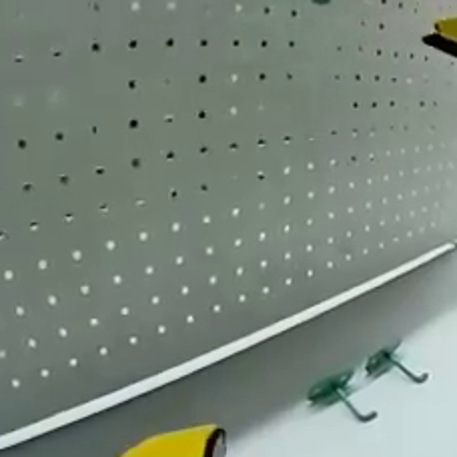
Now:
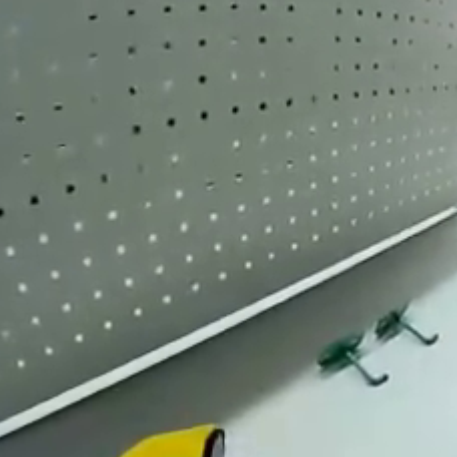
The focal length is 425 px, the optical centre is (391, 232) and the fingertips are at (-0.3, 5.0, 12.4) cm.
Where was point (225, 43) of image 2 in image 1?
[226, 78]
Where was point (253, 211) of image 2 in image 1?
[249, 245]
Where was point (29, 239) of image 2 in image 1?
[28, 264]
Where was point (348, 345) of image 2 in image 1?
[338, 381]
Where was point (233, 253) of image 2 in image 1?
[228, 286]
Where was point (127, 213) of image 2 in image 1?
[125, 243]
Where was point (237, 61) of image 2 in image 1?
[238, 96]
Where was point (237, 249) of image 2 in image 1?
[232, 282]
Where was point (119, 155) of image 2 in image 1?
[120, 185]
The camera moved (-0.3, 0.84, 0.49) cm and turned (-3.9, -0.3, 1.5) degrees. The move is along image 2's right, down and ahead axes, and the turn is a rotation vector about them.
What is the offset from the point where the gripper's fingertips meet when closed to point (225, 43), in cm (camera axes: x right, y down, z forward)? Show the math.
Same point in image 1: (226, 78)
Lens distortion: too large to triangulate
Estimated depth ≈ 26.0 cm
Right of the camera ≈ -11.6 cm
Down from the camera ≈ -13.2 cm
Offset = (right, down, depth) − fingertips = (-11.6, -13.2, 26.0) − (-0.3, 5.0, 12.4) = (-11.3, -18.2, 13.6) cm
Would closing now pinch that exact spot? no
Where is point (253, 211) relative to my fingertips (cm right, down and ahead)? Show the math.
Same point in image 1: (249, 245)
Lens distortion: small
Without the rotation = (249, 245) rotated by (3.9, 0.3, -1.5) degrees = (251, 220)
Disparity in y = 220 − 211 = 9 px, too small to triangulate
Estimated depth ≈ 33.1 cm
Right of the camera ≈ -11.2 cm
Down from the camera ≈ -1.7 cm
Offset = (right, down, depth) − fingertips = (-11.2, -1.7, 33.1) − (-0.3, 5.0, 12.4) = (-10.9, -6.7, 20.7) cm
Would closing now pinch that exact spot? no
